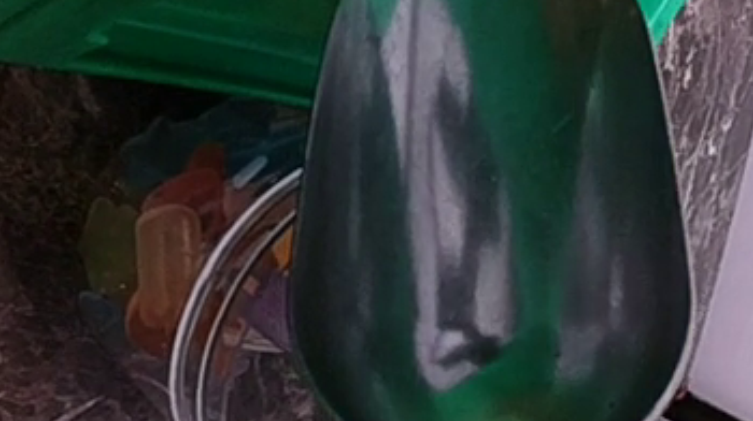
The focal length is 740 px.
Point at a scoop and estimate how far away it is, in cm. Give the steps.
Pixel: (491, 299)
Opposite edges: (291, 301), (689, 301)
Size in pixels = 689 − 291 = 398 px
True size ≈ 5.7 cm
Depth = focal length × true size ÷ size in pixels = 740 × 5.7 ÷ 398 = 10.6 cm
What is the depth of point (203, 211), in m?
0.132
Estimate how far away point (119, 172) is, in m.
0.150
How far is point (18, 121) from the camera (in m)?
0.134
